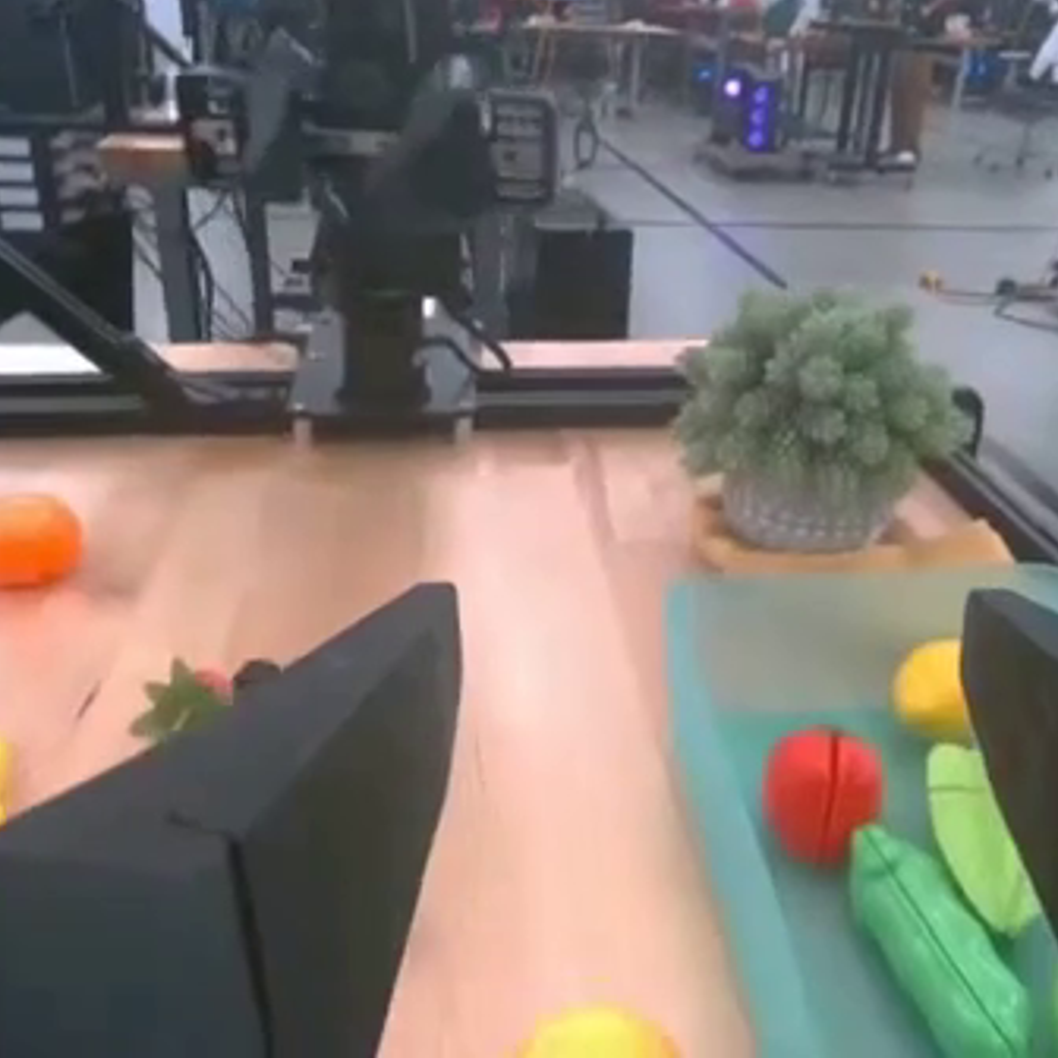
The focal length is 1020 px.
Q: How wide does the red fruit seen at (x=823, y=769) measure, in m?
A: I'd estimate 0.041 m.
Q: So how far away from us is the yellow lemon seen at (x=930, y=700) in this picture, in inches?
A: It's roughly 16.4 in from the lens.
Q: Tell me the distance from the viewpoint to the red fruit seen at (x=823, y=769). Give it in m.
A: Approximately 0.365 m.
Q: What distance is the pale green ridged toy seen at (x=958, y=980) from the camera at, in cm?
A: Roughly 30.1 cm.
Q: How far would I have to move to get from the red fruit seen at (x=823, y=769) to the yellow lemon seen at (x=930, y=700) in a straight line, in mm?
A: Estimated: 78 mm.
